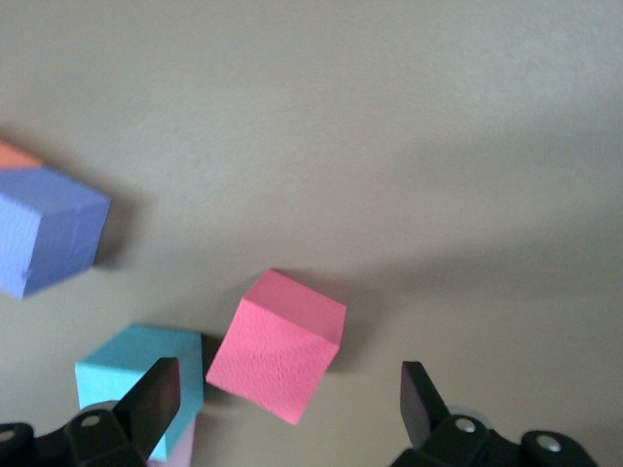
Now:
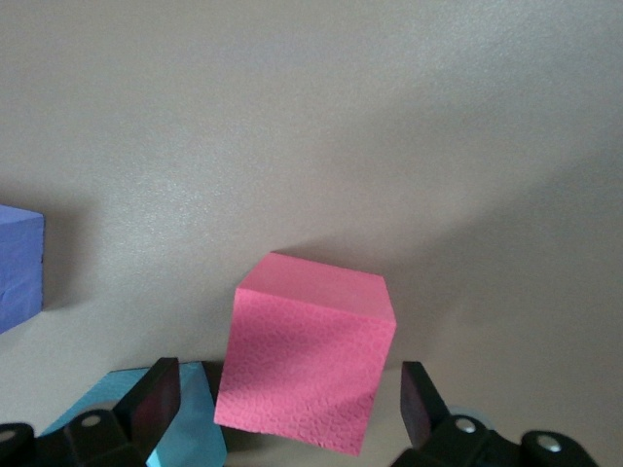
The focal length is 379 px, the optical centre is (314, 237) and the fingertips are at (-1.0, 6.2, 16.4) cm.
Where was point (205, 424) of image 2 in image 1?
[195, 377]
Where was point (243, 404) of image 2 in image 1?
[228, 373]
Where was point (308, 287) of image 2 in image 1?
[289, 306]
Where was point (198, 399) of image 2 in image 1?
[193, 361]
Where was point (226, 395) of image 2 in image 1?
[218, 365]
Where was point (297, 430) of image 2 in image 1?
[258, 397]
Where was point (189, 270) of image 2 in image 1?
[208, 266]
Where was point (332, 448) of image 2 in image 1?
[279, 414]
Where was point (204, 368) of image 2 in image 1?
[202, 338]
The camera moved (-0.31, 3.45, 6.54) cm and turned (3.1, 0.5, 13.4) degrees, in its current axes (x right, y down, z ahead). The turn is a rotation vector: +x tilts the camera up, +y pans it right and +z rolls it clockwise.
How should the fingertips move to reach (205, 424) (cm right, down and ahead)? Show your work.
Same point in image 1: (195, 377)
Lens distortion: small
Without the rotation = (195, 377) rotated by (-3.1, -0.5, -13.4) degrees = (228, 426)
Shift in x = 228 - 205 = 23 px
Pixels from centre = 228 - 314 = -86 px
Depth = (focal length * move right - pixels from centre * move ahead) / shift = (379 * (-0.31) - (-86) * 6.54) / 23 = (-117.49 - (-562.44)) / 23 = 444.95 / 23 = 19.3 cm
Right of the camera = (x - centre x) * depth / focal length = (205 - 314) * 19.3 / 379 = -5.6 cm
Down from the camera = (y - centre y) * depth / focal length = (424 - 237) * 19.3 / 379 = 9.5 cm
From the fingertips = (right, down, depth) - fingertips = (-5.6, 9.5, 19.3) - (-1.0, 6.2, 16.4) = (-4.6, 3.3, 2.9) cm
Between the fingers? no
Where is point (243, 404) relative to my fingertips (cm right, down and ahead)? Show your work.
Same point in image 1: (228, 373)
Lens distortion: small
Without the rotation = (228, 373) rotated by (-3.1, -0.5, -13.4) degrees = (260, 414)
Shift in x = 260 - 243 = 17 px
Pixels from centre = 260 - 314 = -54 px
Depth = (focal length * move right - pixels from centre * move ahead) / shift = (379 * (-0.31) - (-54) * 6.54) / 17 = (-117.49 - (-353.16)) / 17 = 235.67 / 17 = 13.9 cm
Right of the camera = (x - centre x) * depth / focal length = (243 - 314) * 13.9 / 379 = -2.6 cm
Down from the camera = (y - centre y) * depth / focal length = (404 - 237) * 13.9 / 379 = 6.1 cm
From the fingertips = (right, down, depth) - fingertips = (-2.6, 6.1, 13.9) - (-1.0, 6.2, 16.4) = (-1.6, -0.1, -2.5) cm
Between the fingers? maybe
